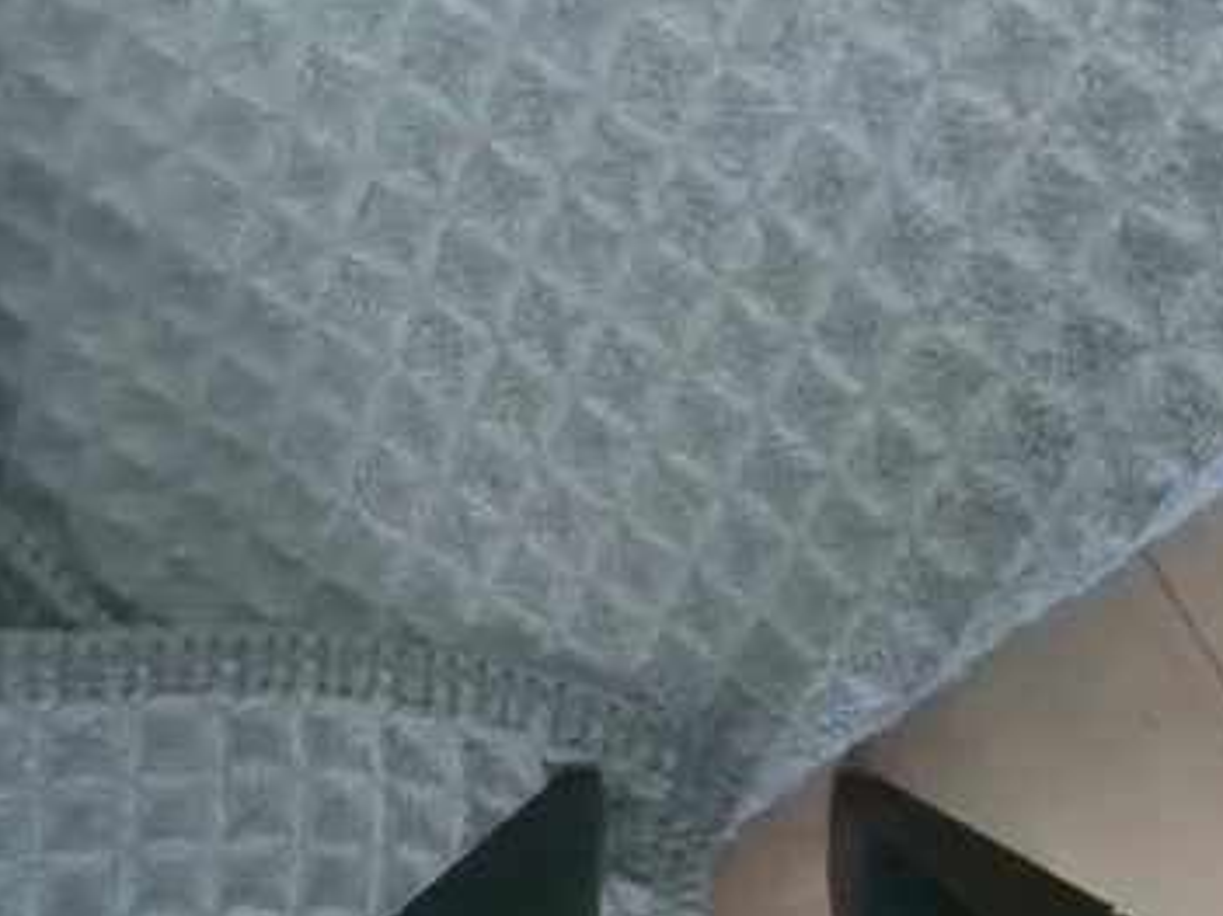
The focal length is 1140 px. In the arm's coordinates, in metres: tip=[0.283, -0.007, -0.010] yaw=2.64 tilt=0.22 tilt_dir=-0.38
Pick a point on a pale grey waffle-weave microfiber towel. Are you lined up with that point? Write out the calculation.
Pale grey waffle-weave microfiber towel: at (513, 370)
Spot straight below the gripper: (717, 812)
Error right in the picture ≈ -0.018 m
Error up in the picture ≈ 0.041 m
Picture right, in the arm's axes = (cos(yaw), sin(yaw)) = (cos(2.64), sin(2.64)) = (-0.877, 0.481)
Picture up, in the arm's axes = (-sin(yaw), cos(yaw)) = (-0.481, -0.877)
Move = error right × picture right + error up × picture up = -0.018 × (-0.877, 0.481) + 0.041 × (-0.481, -0.877) = (-0.004, -0.045) m
New position = tip + move = (0.283, -0.007) + (-0.004, -0.045) = (0.279, -0.052) m
Distance to move = √((-0.004)² + (-0.045)²) = 0.045 m
Lined up (within 0.02 m)? 0.045 ≥ 0.02, so no
